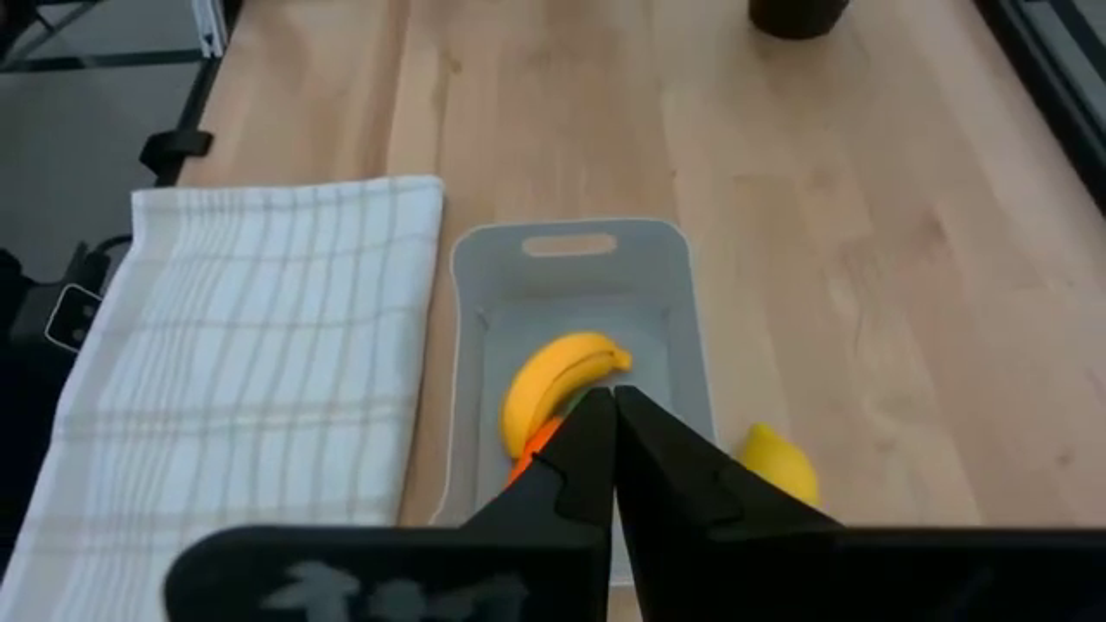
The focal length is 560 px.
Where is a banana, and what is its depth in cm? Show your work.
Position in the image: (578, 356)
Endpoints: (501, 425), (610, 339)
Apparent size = √((610 - 501)² + (425 - 339)²) = 139 px
Actual size ≈ 8.5 cm
Depth = focal length · actual size / apparent size = 560 · 8.5 / 139 = 34.2 cm
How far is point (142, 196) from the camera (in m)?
0.432
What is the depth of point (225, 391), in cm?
35.6
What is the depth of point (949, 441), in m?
0.333
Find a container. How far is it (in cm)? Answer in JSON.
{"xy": [555, 279], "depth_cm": 37.5}
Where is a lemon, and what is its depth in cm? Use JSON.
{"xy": [773, 458], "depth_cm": 30.2}
